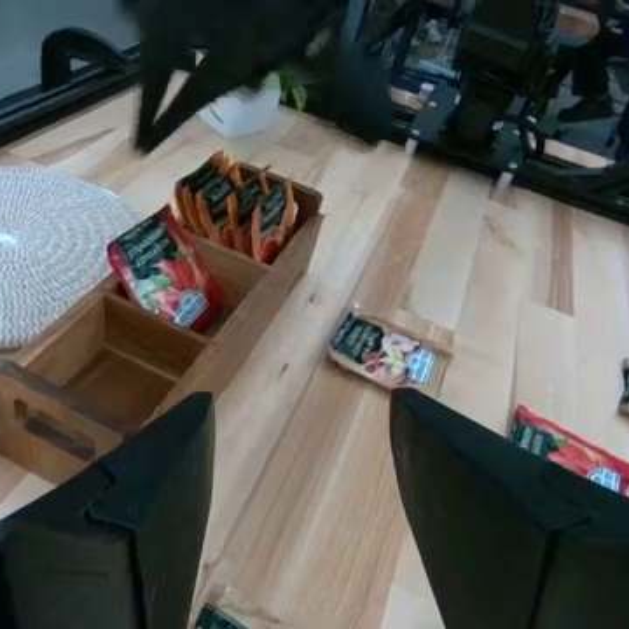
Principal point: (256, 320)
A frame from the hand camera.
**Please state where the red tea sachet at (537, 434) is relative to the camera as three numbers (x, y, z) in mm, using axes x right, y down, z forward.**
(173, 70, 347)

